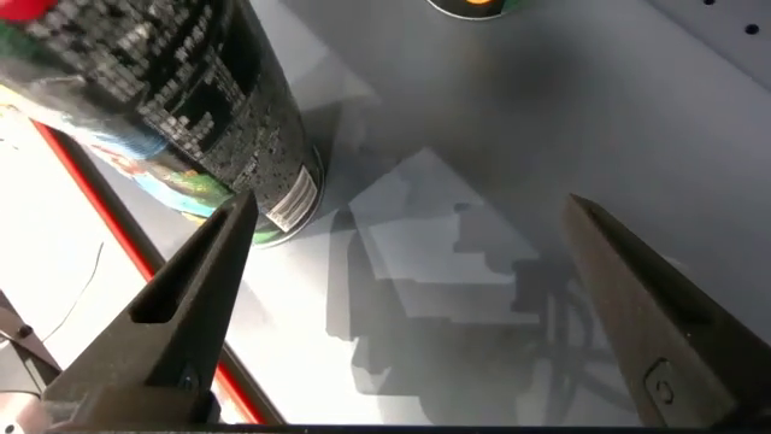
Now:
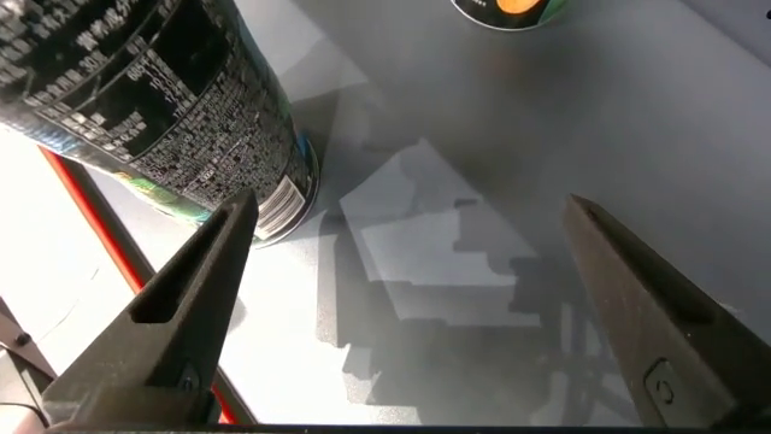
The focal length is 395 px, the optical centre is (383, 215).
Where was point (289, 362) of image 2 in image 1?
[302, 356]
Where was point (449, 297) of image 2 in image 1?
[453, 292]
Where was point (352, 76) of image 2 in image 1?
[357, 85]
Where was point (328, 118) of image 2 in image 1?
[335, 125]
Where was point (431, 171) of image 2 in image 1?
[434, 175]
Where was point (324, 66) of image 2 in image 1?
[331, 76]
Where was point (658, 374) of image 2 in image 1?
on the gripper
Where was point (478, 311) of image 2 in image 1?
[480, 306]
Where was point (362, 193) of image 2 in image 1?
[368, 195]
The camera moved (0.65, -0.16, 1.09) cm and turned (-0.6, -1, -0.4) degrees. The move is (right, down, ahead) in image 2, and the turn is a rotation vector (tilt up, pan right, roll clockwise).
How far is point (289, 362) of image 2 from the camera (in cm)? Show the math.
Match in image 1: (302, 356)
Lens distortion: small
Without the rotation = (302, 356) rotated by (0.6, 1, 0.4) degrees = (308, 350)
Disparity in x = 308 - 289 = 19 px
Pixels from centre = 308 - 383 = -75 px
Depth = (focal length × move right - pixels from centre × move ahead) / disparity = (395 × 0.65 - (-75) × 1.09) / 19 = (256.75 - (-81.75)) / 19 = 338.5 / 19 = 17.8 cm
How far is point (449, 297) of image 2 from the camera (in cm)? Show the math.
Match in image 1: (453, 292)
Lens distortion: small
Without the rotation = (453, 292) rotated by (0.6, 1, 0.4) degrees = (459, 288)
Disparity in x = 459 - 449 = 10 px
Pixels from centre = 459 - 383 = 76 px
Depth = (focal length × move right - pixels from centre × move ahead) / disparity = (395 × 0.65 - 76 × 1.09) / 10 = (256.75 - 82.84) / 10 = 173.91 / 10 = 17.4 cm
